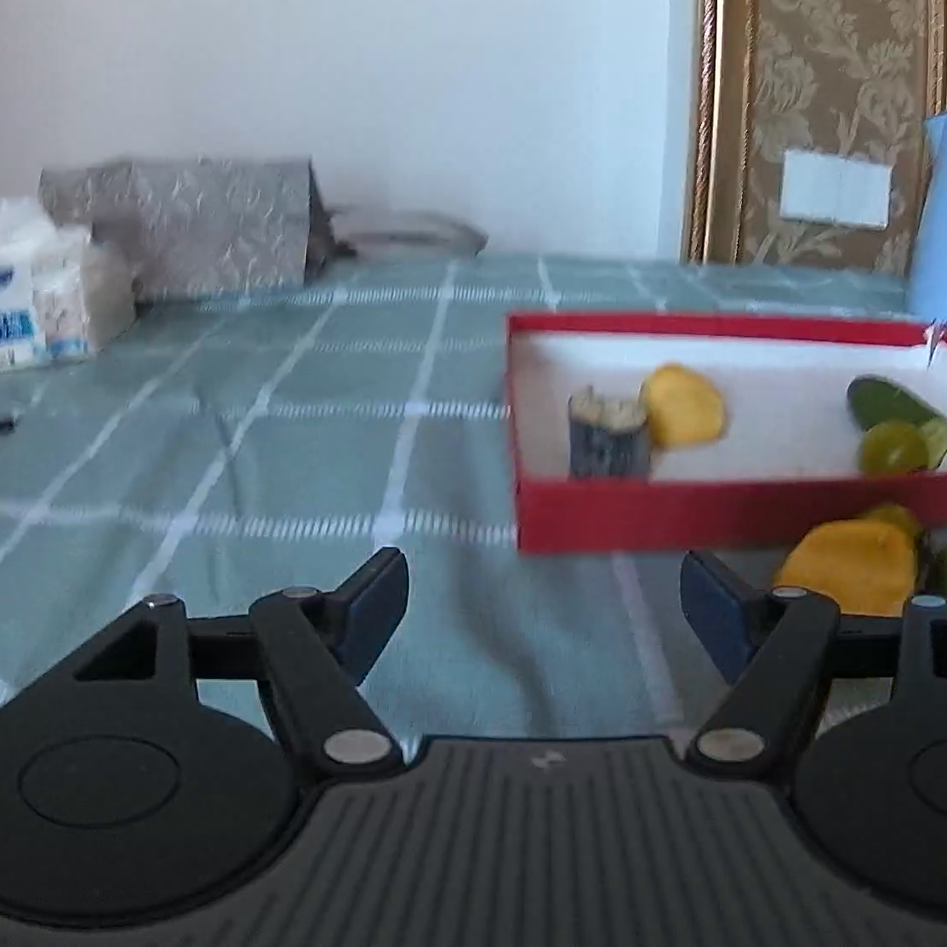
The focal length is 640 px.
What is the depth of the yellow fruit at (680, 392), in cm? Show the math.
Physical span ≈ 4.1 cm
Edges: (673, 363), (694, 444)
Span in pixels = √((694 − 673)² + (444 − 363)²) = 84 px
Depth = focal length × physical span / span in pixels = 640 × 4.1 / 84 = 31.2 cm
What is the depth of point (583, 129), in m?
0.783
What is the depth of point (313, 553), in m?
0.223
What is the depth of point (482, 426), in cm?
32.0
